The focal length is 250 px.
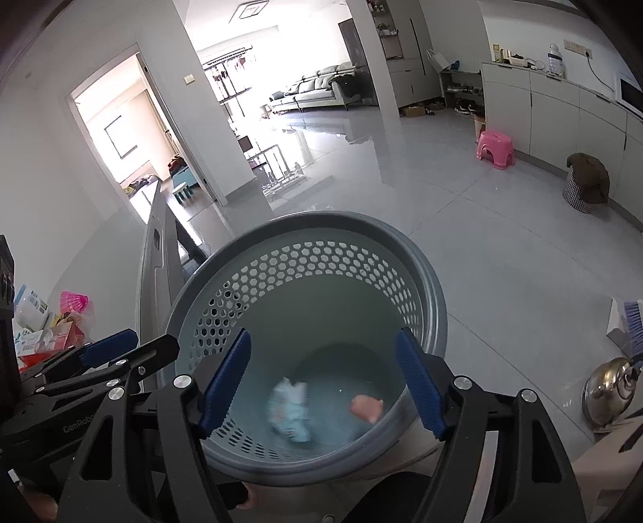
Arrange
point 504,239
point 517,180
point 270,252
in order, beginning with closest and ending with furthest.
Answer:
point 270,252 < point 504,239 < point 517,180

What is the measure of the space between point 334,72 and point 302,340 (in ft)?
17.129

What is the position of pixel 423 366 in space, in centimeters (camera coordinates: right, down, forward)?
(3.9, 3.5, 8.5)

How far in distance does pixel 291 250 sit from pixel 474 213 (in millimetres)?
1292

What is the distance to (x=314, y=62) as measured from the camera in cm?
377.9

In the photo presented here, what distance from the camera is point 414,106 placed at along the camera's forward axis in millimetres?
2654

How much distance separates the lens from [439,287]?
0.159m

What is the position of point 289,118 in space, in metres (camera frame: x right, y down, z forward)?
(-0.722, -3.329, 4.506)

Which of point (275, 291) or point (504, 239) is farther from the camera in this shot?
point (504, 239)

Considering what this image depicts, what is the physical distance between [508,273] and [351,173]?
143.0 cm

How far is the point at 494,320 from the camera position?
773 millimetres

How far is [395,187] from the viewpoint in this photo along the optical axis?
1558 millimetres

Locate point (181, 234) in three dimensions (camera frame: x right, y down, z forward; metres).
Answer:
(-0.627, -0.178, 0.955)

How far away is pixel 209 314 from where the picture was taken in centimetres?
26.3

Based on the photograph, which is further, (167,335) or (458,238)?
(458,238)

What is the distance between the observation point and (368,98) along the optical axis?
334.8 centimetres

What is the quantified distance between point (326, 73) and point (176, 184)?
3681mm

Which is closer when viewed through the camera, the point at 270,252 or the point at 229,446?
the point at 229,446

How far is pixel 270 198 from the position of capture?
6.598 ft

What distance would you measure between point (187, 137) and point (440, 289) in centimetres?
231.8

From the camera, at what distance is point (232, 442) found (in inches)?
6.26

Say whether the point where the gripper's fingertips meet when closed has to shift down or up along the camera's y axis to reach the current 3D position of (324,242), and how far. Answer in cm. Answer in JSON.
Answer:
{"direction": "up", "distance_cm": 7.2}

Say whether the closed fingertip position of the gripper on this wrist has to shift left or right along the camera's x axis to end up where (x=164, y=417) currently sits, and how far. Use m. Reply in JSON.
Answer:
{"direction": "left", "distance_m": 0.049}

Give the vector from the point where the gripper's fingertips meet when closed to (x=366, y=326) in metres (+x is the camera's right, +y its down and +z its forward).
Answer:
(0.051, 0.027, 0.164)

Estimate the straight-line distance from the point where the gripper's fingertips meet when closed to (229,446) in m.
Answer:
0.120

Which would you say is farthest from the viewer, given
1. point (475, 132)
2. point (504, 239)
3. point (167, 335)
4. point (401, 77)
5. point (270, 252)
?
point (401, 77)

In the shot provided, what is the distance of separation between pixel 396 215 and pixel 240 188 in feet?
5.611
